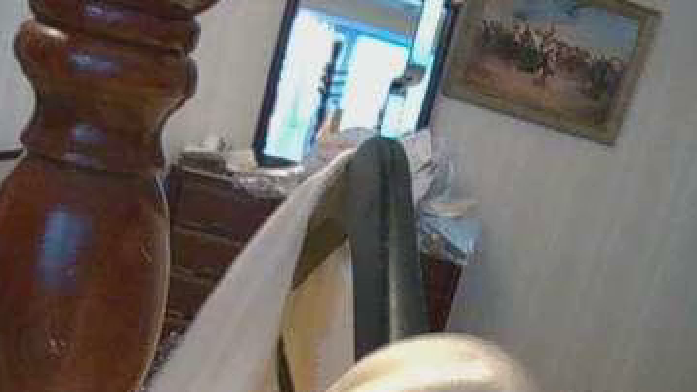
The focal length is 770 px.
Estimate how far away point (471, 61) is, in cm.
333.7
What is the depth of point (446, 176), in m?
3.001
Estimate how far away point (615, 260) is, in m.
3.584
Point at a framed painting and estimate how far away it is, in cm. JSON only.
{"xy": [551, 49], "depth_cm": 335.4}
